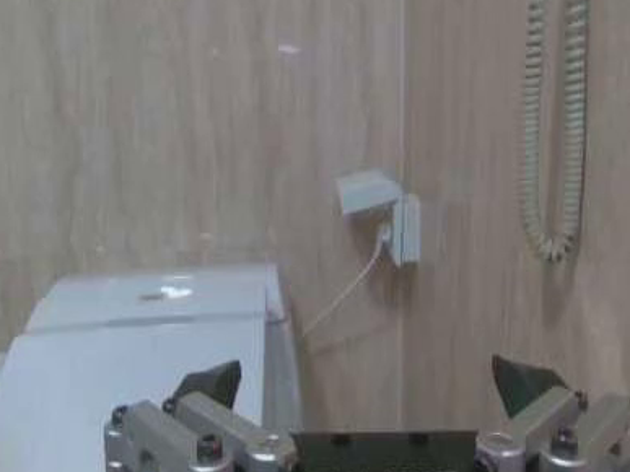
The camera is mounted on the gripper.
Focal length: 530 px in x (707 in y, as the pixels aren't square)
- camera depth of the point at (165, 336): 78.9 centimeters
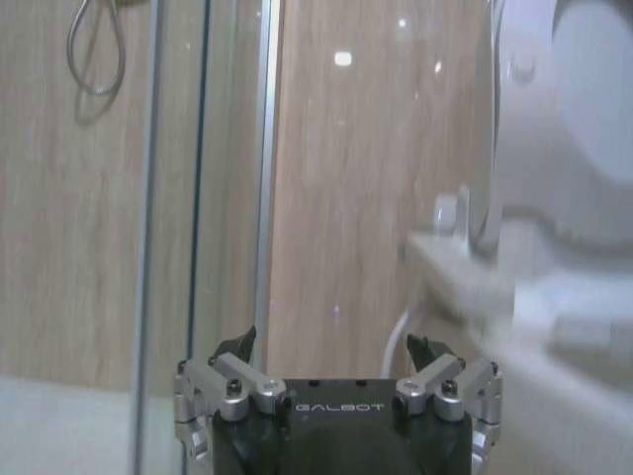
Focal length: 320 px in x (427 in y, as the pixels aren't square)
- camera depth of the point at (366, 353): 81.5 centimeters
